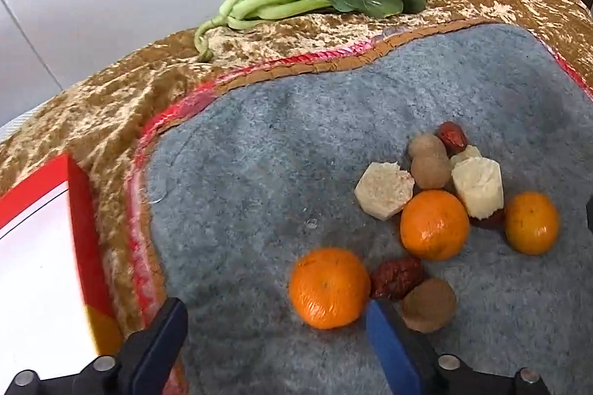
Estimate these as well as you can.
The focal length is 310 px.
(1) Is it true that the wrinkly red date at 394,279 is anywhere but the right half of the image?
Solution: No.
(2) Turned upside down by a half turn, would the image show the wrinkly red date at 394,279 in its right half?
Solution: No.
